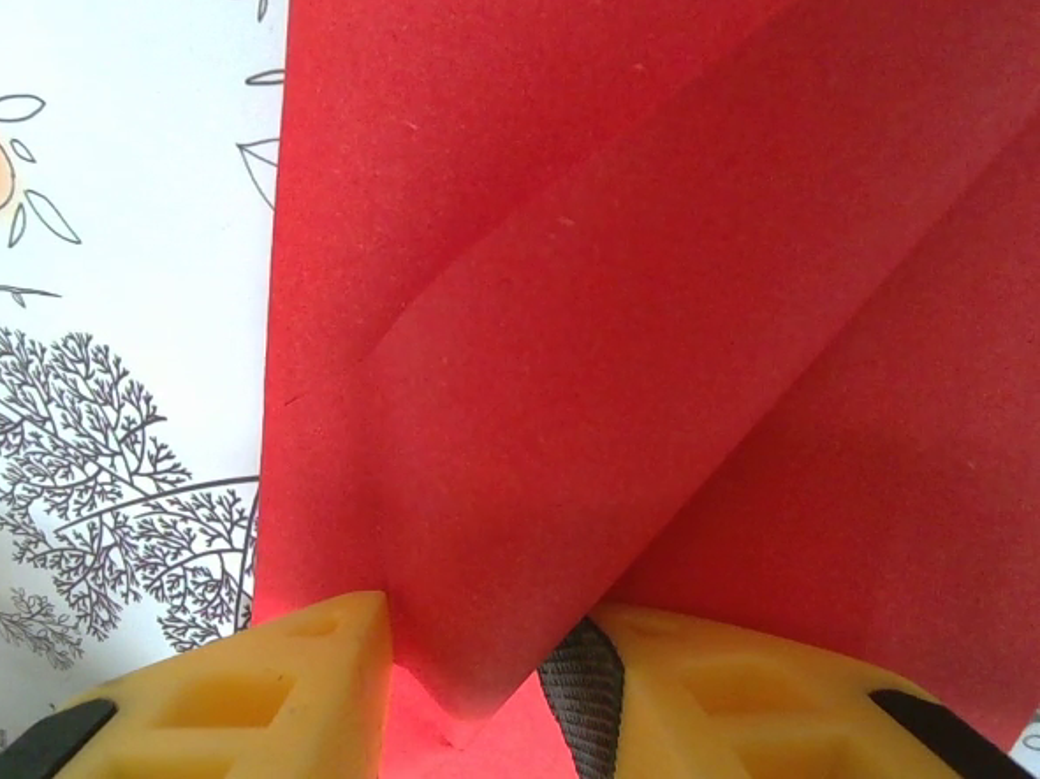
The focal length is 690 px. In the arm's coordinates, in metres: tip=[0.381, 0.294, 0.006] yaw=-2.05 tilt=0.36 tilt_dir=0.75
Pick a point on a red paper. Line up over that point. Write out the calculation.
Red paper: at (600, 182)
Spot straight below the gripper: (490, 618)
Error right in the image: about 0.013 m
Error up in the image: about 0.059 m
Image right, in the arm's axes = (cos(yaw), sin(yaw)) = (cos(-2.05), sin(-2.05)) = (-0.461, -0.887)
Image up, in the arm's axes = (-sin(yaw), cos(yaw)) = (0.887, -0.461)
Move = error right * image right + error up * image up = 0.013 * (-0.461, -0.887) + 0.059 * (0.887, -0.461) = (0.046, -0.039) m
Goal = tip + move = (0.381, 0.294) + (0.046, -0.039) = (0.427, 0.255) m
Distance to move = sqrt(0.046^2 + (-0.039)^2) = 0.060 m
Lined up to begin with (within 0.02 m)? 0.060 >= 0.02, so no
